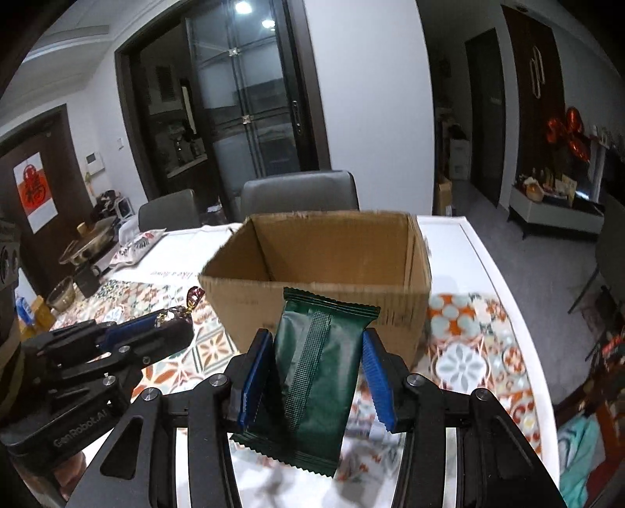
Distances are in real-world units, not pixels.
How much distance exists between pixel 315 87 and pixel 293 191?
79.9cm

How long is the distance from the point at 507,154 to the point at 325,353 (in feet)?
9.108

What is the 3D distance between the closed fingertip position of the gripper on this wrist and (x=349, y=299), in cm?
7.1

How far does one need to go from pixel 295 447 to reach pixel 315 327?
2.38 inches

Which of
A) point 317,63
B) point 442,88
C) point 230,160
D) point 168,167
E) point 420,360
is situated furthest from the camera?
point 442,88

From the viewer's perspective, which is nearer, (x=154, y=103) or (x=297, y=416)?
(x=297, y=416)

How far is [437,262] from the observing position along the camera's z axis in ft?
1.423

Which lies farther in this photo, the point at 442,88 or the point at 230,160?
the point at 442,88

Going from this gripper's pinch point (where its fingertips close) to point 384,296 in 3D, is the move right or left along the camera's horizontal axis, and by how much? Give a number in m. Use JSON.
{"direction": "right", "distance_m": 0.052}

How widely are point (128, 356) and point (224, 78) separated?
66.51 inches

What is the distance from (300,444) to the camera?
3.51 inches

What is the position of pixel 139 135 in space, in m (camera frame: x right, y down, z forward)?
(-1.450, -1.096, 1.342)

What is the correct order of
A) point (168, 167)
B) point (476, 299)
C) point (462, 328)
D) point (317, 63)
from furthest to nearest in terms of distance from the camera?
point (168, 167)
point (317, 63)
point (476, 299)
point (462, 328)

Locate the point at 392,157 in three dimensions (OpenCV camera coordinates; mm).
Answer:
(420, -618, 1183)

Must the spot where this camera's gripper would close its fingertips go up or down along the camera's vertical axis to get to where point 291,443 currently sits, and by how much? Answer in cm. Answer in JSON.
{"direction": "down", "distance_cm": 4.3}

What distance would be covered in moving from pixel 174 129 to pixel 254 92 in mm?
1910

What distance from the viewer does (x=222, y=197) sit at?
5.371 ft

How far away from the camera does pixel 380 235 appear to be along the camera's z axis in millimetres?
312

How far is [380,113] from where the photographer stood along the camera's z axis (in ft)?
3.419

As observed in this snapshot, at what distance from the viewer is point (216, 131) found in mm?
1338

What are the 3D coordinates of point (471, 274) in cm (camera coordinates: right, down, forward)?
(29.3, 1.1, 38.8)

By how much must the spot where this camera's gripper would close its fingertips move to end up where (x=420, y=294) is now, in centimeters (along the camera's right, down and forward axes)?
(8.1, -1.7, 4.7)

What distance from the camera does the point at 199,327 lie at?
1.271 feet

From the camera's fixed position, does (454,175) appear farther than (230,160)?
Yes

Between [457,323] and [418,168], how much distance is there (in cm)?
114.6

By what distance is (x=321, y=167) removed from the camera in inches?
51.21

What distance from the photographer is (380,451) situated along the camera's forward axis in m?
0.198
